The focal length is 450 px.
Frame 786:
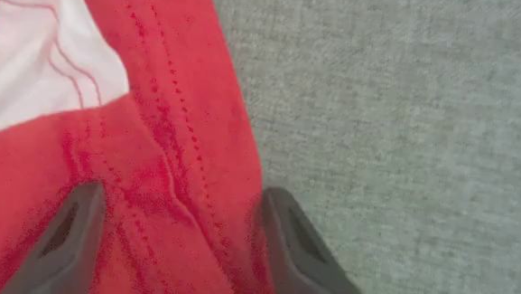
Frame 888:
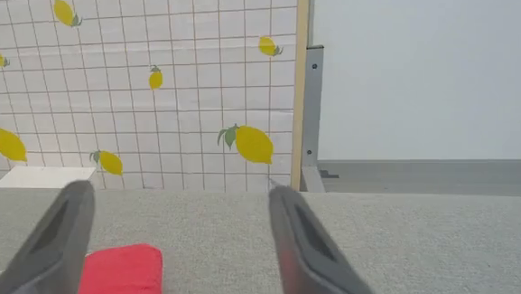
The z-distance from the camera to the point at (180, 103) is 93.5 cm.
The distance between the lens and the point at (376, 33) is 102.9 cm.
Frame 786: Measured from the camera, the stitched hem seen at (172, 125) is 10.3 cm away.
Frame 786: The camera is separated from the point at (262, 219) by 10.6 cm.
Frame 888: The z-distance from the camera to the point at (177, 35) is 87.9 cm.
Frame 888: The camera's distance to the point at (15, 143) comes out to 98.0 cm.
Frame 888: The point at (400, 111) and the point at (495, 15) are 25.7 cm apart.
